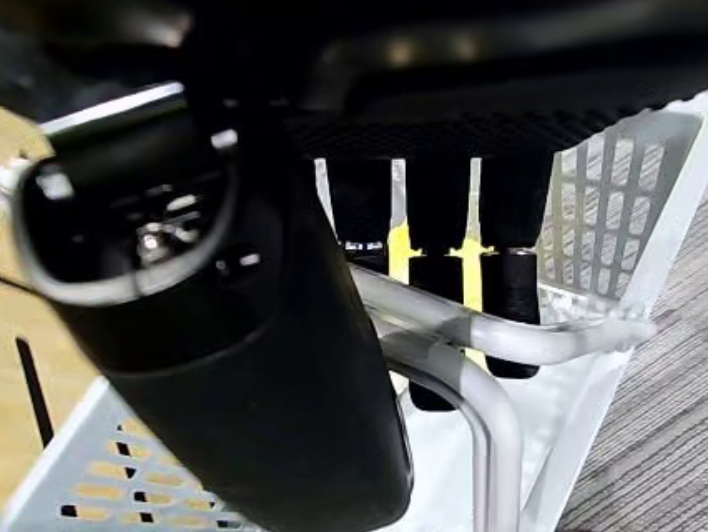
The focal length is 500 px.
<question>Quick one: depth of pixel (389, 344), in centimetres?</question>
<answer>9.9 cm</answer>
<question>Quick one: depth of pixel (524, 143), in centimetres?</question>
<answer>7.6 cm</answer>
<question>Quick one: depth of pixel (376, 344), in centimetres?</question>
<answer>7.8 cm</answer>
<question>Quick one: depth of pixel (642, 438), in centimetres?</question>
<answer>52.8 cm</answer>
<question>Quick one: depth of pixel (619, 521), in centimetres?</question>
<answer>50.5 cm</answer>
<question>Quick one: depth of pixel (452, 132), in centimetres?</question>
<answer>7.1 cm</answer>
